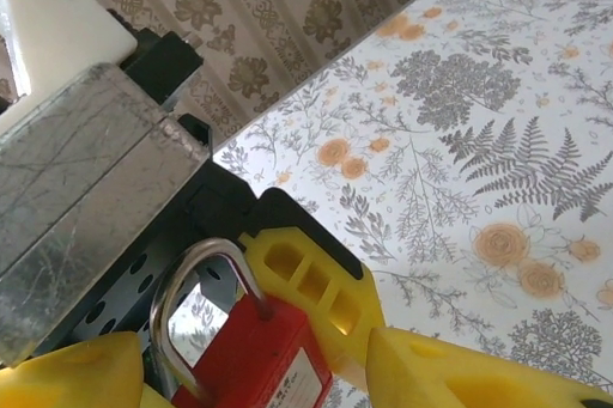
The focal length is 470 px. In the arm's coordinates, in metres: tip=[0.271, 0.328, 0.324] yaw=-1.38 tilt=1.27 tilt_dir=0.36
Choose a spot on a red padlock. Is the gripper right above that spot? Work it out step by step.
Red padlock: at (263, 391)
Going straight down, the gripper lands at: (254, 352)
Offset right in the image ~ -0.011 m
Offset up in the image ~ 0.001 m
Image right, in the arm's axes = (cos(yaw), sin(yaw)) = (cos(-1.38), sin(-1.38)) = (0.190, -0.982)
Image up, in the arm's axes = (-sin(yaw), cos(yaw)) = (0.982, 0.190)
Move = offset right * image right + offset up * image up = -0.011 * (0.190, -0.982) + 0.001 * (0.982, 0.190) = (-0.001, 0.011) m
New position = tip + move = (0.271, 0.328) + (-0.001, 0.011) = (0.270, 0.339) m
Length of the move = sqrt((-0.001)**2 + 0.011**2) = 0.011 m
Lined up (within 0.02 m)? 0.011 < 0.02, so yes
